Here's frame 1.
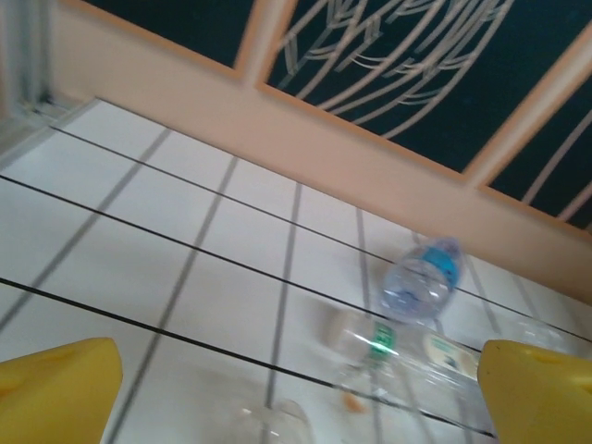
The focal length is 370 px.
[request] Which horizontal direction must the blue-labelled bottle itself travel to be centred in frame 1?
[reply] left
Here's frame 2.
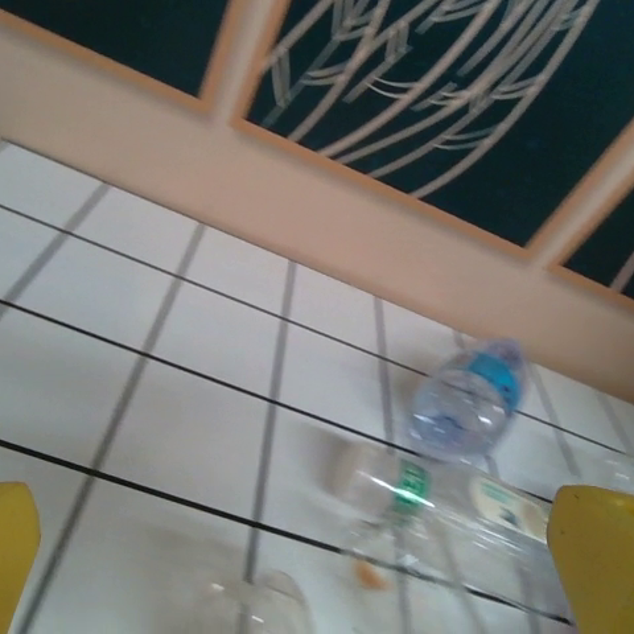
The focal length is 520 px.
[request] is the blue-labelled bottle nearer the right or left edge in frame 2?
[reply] right
